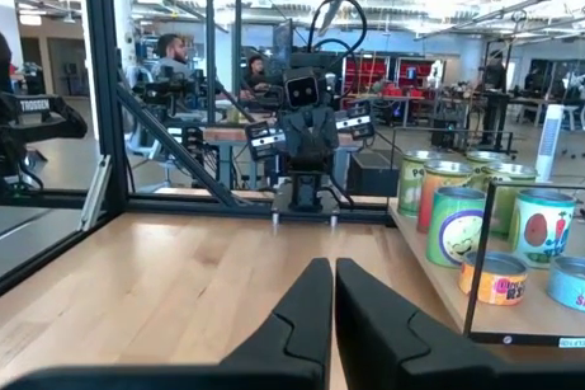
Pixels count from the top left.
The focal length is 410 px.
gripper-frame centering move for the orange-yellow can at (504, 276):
right by 19.0 cm, then down by 14.7 cm
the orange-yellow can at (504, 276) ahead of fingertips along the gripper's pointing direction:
25.4 cm
